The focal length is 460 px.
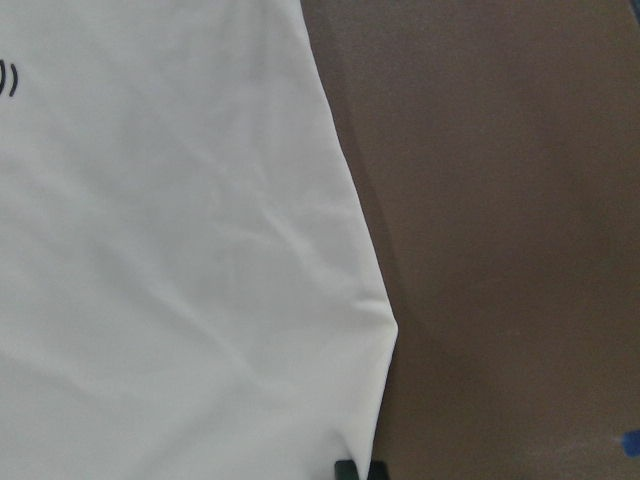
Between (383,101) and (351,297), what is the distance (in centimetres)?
8.9

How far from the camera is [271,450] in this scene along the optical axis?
0.676ft

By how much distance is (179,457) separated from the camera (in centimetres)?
21.2

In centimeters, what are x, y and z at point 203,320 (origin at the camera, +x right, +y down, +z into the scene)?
(-5.4, 3.8, 21.3)

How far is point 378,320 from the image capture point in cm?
20.3

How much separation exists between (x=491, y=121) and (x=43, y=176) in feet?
0.700

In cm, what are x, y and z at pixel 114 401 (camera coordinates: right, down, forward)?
(-9.7, 7.7, 21.7)

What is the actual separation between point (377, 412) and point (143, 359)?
4.34 inches

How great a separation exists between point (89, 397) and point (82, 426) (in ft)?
0.046

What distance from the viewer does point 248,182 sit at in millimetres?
214

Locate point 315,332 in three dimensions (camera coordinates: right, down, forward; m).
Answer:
(-0.003, 0.042, 0.206)

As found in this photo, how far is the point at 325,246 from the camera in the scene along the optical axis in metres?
0.208

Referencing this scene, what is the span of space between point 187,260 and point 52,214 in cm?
7.3

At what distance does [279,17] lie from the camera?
215mm

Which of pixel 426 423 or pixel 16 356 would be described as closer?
pixel 426 423

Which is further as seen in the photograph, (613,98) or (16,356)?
(16,356)

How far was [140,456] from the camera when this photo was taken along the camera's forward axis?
0.214 metres

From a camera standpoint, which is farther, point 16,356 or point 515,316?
point 16,356

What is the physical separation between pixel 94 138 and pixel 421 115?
0.156 metres

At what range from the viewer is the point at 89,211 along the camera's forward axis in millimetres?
223

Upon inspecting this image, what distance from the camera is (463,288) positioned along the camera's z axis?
20.1 centimetres
